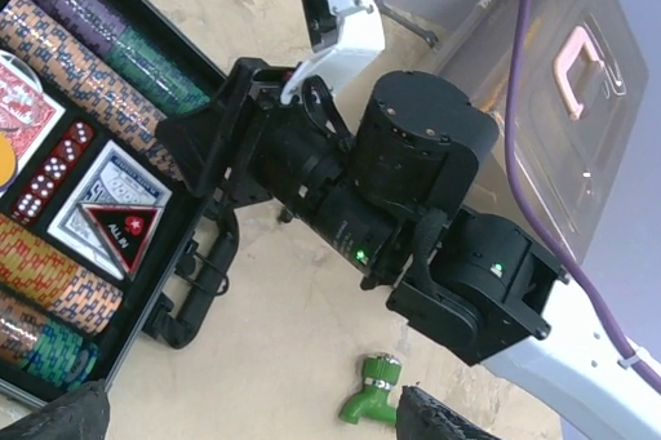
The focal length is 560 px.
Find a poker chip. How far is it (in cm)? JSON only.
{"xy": [35, 38], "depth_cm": 39.4}
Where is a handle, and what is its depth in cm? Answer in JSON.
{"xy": [580, 44], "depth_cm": 57.7}
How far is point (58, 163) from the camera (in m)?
0.412
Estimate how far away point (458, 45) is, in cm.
61.1
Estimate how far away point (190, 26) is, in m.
0.534
